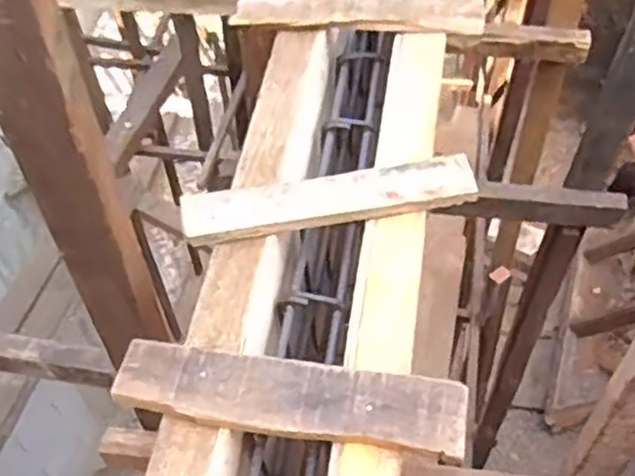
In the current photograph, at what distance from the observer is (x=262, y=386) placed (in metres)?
0.642

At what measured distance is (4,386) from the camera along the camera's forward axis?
1997 millimetres

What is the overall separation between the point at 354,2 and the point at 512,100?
1.431m

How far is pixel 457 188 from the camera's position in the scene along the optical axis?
795 mm

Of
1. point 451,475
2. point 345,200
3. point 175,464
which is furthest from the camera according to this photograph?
point 451,475

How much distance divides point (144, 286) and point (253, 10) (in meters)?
0.445

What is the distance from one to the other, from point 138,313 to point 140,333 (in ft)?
0.092

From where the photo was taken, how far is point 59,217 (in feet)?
2.335

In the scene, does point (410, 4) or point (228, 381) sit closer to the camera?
point (228, 381)

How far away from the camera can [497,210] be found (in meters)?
1.367

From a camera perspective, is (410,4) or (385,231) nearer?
(385,231)

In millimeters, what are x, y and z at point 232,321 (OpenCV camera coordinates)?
(-87, 87, 716)

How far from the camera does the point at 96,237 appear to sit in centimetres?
73.1

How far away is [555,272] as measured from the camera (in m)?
1.530

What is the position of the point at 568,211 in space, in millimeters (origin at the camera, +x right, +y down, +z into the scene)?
(474, -45, 1332)

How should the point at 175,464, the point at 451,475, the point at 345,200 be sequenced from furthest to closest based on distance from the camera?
the point at 451,475 > the point at 345,200 > the point at 175,464

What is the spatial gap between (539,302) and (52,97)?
1279 millimetres

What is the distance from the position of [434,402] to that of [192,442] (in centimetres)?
22.6

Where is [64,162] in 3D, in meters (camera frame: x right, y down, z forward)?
(-0.232, -0.066, 0.666)

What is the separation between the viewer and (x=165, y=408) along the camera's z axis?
633mm

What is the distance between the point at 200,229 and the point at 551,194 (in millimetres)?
759

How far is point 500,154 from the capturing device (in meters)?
2.563

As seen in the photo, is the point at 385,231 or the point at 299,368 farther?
the point at 385,231
